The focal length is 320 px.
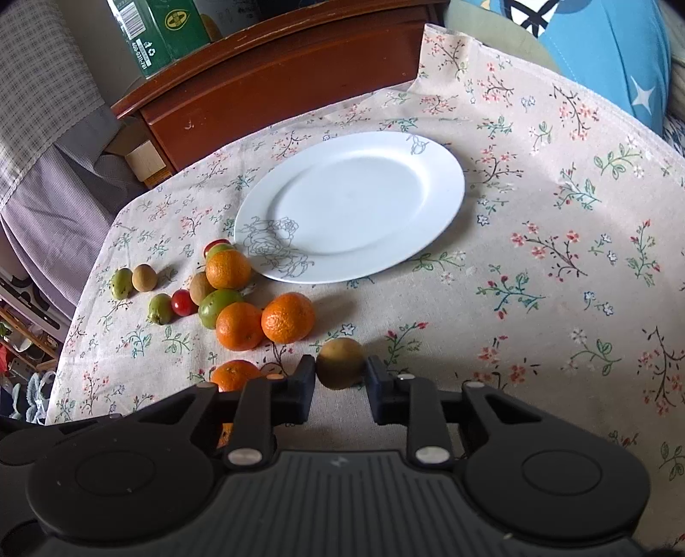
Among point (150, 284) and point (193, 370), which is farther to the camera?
point (150, 284)

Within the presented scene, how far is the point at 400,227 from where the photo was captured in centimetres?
23.3

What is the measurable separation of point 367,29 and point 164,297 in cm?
40.5

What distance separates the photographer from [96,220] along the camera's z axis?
51.1 cm

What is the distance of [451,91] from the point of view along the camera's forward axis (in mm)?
349

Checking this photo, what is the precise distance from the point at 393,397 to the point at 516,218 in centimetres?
18.5

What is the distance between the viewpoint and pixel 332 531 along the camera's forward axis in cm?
3.8

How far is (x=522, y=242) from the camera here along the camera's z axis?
197mm

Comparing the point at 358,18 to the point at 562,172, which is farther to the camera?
the point at 358,18

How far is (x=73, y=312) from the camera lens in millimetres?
635

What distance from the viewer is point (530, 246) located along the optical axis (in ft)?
0.634

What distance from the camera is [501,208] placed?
220 mm

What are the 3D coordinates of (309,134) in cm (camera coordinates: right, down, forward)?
(-3.6, -19.5, 37.0)

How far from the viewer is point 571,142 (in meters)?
0.191

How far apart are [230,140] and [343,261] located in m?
0.333

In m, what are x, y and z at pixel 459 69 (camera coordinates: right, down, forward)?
(0.158, -0.284, 0.321)

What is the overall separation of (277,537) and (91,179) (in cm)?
70.4

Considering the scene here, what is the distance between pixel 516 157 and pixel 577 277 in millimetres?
151

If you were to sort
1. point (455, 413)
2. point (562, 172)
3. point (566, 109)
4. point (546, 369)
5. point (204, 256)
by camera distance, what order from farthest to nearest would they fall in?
point (204, 256) > point (562, 172) > point (566, 109) > point (546, 369) > point (455, 413)

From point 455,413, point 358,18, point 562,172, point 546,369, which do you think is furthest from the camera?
point 358,18

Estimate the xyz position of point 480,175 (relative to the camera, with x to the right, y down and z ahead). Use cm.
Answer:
(12.8, -10.1, 25.4)

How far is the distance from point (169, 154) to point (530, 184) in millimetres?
487

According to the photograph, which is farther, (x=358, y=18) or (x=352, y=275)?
(x=358, y=18)
